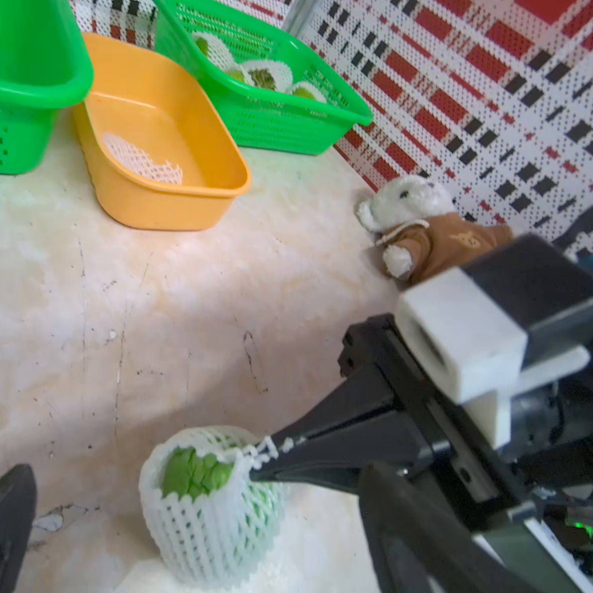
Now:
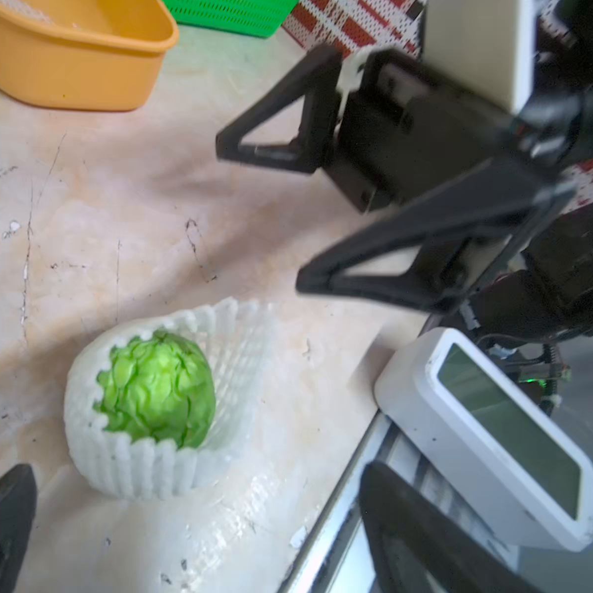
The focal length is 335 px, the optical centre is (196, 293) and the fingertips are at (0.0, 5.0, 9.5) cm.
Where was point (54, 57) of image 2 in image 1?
[154, 200]
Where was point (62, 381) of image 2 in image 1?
[141, 479]
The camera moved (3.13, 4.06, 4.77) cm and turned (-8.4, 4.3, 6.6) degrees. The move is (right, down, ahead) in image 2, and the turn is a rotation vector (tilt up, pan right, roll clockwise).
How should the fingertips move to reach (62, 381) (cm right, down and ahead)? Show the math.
In image 1: (141, 479)
Lens distortion: small
With the camera's turn undone = (141, 479) rotated by (8.4, -4.3, -6.6) degrees = (137, 427)
Disparity in x = 137 - 62 = 75 px
Pixels from centre = 137 - 196 = -59 px
Depth = (focal length * move right - pixels from centre * move ahead) / disparity = (335 * 3.13 - (-59) * 4.77) / 75 = (1048.55 - (-281.43)) / 75 = 1329.98 / 75 = 17.7 cm
Right of the camera: about -7.1 cm
Down from the camera: about 4.4 cm
From the fingertips = (right, down, depth) - fingertips = (-7.1, 4.4, 17.7) - (0.0, 5.0, 9.5) = (-7.1, -0.6, 8.2) cm
Is that point where the fingertips would close? no
